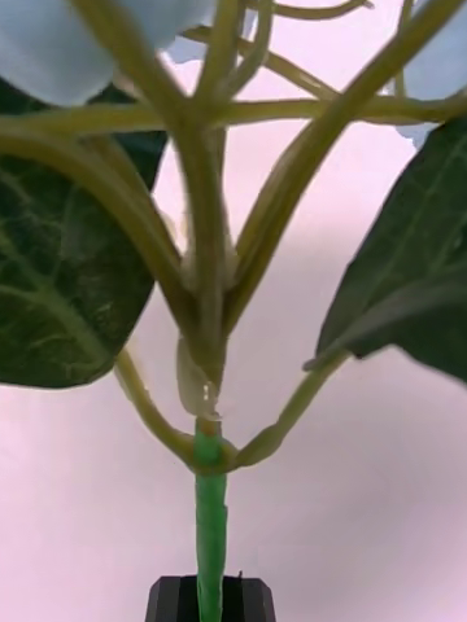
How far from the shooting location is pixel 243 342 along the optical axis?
0.272 meters

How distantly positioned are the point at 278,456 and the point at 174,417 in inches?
2.44

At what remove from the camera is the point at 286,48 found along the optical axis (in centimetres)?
26.8

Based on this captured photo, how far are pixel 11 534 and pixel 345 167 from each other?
264 mm

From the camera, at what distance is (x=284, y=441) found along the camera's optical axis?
0.918ft

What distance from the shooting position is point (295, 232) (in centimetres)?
27.4

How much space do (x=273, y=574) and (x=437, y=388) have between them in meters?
0.143

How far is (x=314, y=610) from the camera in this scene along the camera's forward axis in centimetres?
28.9

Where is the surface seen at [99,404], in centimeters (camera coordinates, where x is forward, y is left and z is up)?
(26.1, 7.0, -4.9)

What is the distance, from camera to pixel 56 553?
0.859ft

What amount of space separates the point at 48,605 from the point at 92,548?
4.0cm

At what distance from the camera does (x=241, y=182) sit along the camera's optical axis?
0.879 feet

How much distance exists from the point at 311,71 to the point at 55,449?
0.238 m

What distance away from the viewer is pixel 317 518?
0.286 m

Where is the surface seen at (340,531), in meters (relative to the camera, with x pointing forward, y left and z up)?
(0.289, -0.062, -0.128)

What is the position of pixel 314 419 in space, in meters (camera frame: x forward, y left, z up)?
(0.282, -0.045, -0.060)

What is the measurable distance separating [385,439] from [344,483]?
0.114ft

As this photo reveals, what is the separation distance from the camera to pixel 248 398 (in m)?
0.275
